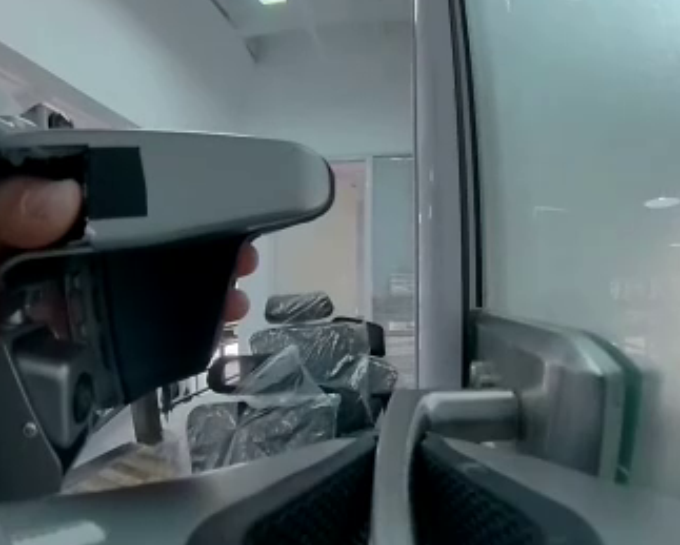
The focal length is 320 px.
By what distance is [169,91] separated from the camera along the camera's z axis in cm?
241.2

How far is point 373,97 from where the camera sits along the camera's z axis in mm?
3089

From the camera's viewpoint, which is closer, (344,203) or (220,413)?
(220,413)

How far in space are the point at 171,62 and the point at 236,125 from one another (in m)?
1.143

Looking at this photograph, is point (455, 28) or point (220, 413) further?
point (220, 413)

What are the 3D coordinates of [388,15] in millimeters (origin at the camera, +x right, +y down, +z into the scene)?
(363, -2574, 2696)

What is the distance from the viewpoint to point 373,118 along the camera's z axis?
3.110 meters

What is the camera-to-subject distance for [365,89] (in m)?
3.099

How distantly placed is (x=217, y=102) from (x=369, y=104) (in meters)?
1.536

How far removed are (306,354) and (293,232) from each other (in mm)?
2018

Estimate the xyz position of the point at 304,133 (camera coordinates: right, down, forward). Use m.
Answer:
(-0.406, -1.448, 3.259)

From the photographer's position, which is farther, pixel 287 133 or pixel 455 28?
pixel 287 133

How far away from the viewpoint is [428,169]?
26.1 centimetres

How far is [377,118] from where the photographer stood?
10.176 ft

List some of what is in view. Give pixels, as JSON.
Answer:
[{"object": "handle", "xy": [390, 512]}]

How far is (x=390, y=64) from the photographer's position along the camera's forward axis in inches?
118.65

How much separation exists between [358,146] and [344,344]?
2.258 metres

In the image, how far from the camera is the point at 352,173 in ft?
10.547
